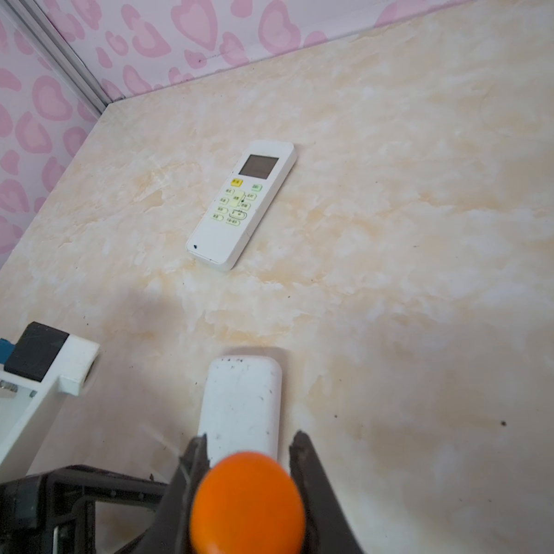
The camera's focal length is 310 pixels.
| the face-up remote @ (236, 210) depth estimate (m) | 0.284 |
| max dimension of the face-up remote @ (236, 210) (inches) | 5.2 |
